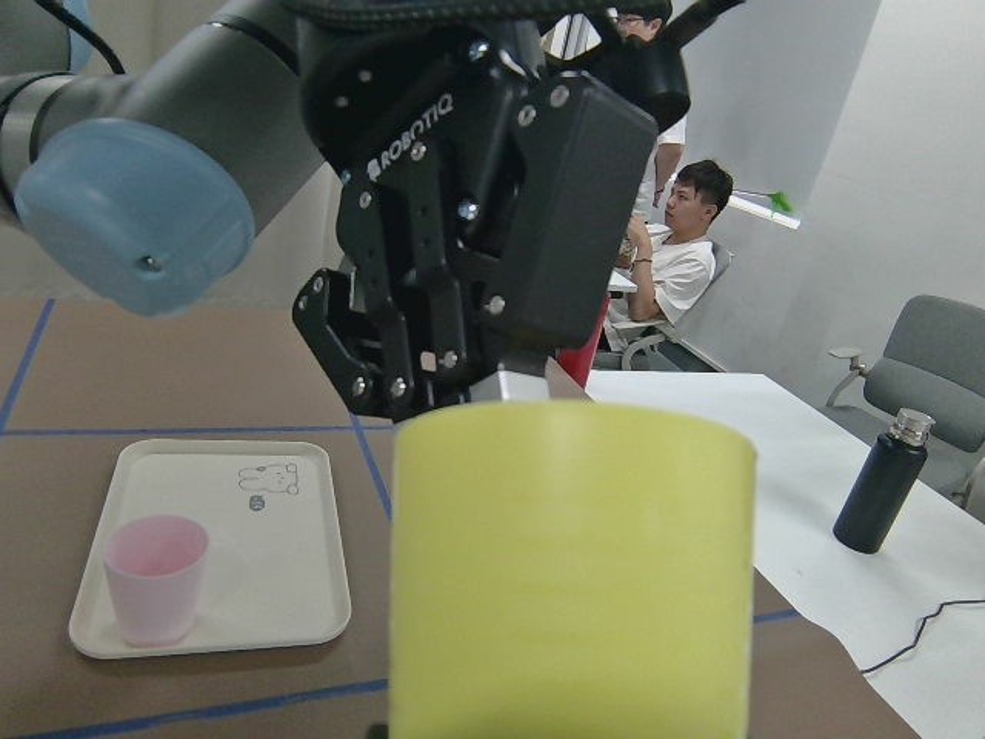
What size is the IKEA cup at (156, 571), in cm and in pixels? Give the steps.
Real size ≈ 10.1 cm
Opposite edges: (156, 516), (156, 645)
Size in the image = 645 - 516 = 129 px
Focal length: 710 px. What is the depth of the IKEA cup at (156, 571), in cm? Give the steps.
Distance = focal length * real size / size in the image = 710 * 10.1 / 129 = 55.6 cm
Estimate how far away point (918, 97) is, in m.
2.633
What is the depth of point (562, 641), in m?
0.112
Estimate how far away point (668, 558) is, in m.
0.116
